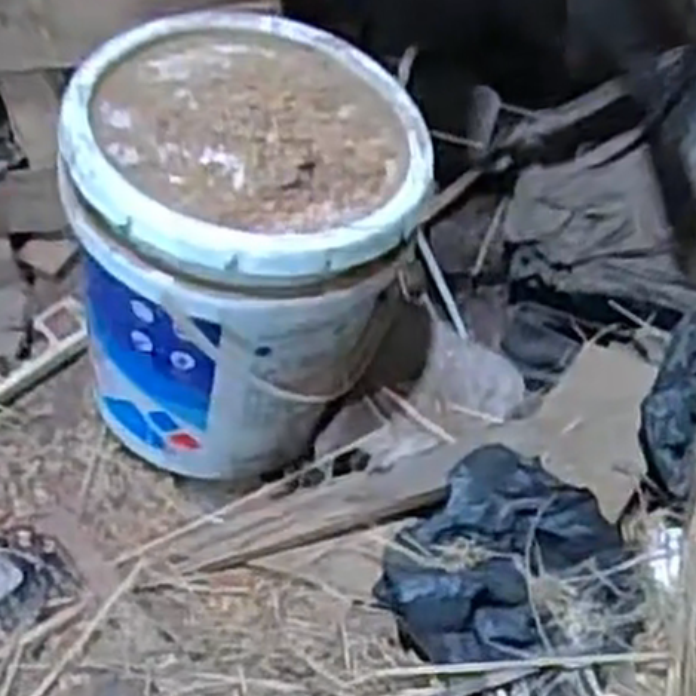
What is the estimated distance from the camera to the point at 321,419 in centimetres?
115.2

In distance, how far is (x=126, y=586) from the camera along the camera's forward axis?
1.038 meters

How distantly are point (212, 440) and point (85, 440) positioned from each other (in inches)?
6.46

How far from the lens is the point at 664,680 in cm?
96.8

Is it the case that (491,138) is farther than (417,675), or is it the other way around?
(491,138)

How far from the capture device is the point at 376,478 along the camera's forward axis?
1114 millimetres

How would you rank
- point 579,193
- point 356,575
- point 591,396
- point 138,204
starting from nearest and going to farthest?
point 138,204
point 356,575
point 591,396
point 579,193

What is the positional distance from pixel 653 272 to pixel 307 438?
1.423ft

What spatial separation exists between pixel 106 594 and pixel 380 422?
309 millimetres

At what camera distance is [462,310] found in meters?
1.353

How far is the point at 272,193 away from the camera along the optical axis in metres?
0.928

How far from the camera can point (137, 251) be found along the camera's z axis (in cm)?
89.4

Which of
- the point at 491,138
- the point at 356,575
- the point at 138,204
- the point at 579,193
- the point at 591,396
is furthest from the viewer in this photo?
the point at 491,138

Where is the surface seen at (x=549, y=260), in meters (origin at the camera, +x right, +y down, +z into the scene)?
(0.220, -0.095, 1.286)

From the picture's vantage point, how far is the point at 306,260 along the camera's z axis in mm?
891

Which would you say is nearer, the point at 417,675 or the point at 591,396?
the point at 417,675

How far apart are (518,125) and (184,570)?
0.769 meters

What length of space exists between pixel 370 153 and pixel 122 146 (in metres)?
0.207

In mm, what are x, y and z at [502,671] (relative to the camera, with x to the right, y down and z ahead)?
(130, 273, 965)

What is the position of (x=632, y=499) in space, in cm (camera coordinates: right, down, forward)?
(26.6, 14.1, 108.2)

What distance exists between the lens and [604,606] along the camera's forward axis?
1.029 meters

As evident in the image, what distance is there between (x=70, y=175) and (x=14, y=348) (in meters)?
0.355

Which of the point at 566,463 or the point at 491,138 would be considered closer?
the point at 566,463
